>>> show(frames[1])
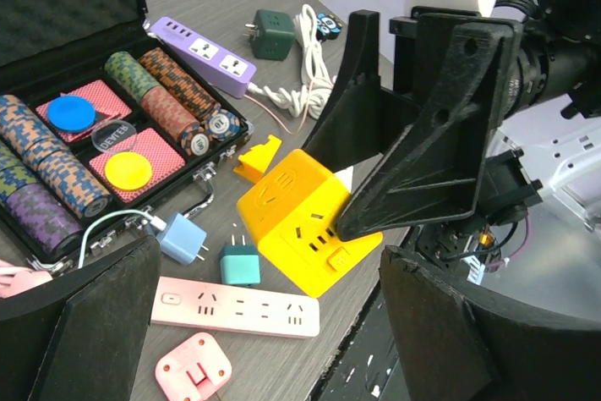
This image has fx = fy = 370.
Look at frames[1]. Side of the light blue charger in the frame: left.
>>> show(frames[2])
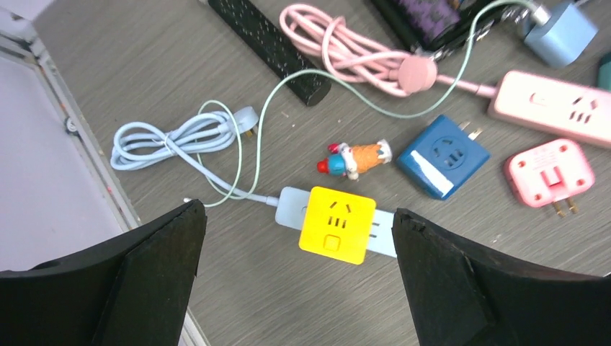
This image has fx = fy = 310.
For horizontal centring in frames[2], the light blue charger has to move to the left.
